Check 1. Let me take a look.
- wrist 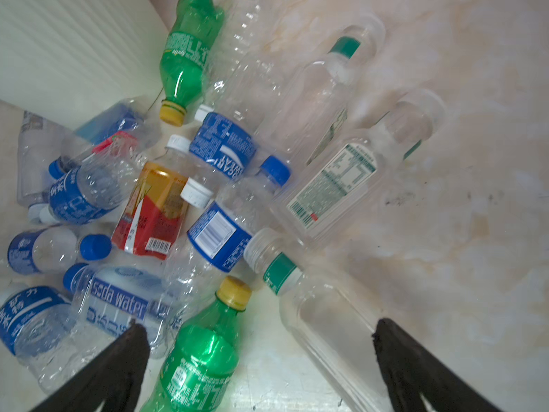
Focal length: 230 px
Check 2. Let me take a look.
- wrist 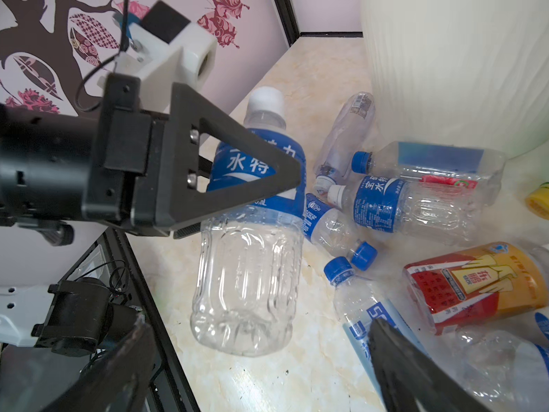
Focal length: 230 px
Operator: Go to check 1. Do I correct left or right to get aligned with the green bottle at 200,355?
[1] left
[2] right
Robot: [1] left
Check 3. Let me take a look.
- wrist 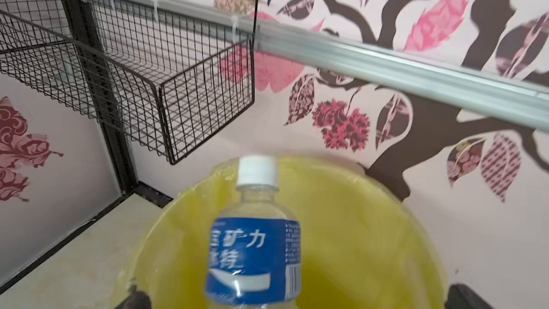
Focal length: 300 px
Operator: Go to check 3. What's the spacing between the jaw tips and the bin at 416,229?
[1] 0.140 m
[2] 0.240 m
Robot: [2] 0.240 m
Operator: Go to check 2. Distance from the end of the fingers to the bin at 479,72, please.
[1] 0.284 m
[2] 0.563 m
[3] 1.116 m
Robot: [1] 0.284 m
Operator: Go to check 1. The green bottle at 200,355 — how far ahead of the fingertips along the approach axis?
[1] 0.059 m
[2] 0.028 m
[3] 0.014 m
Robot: [1] 0.059 m
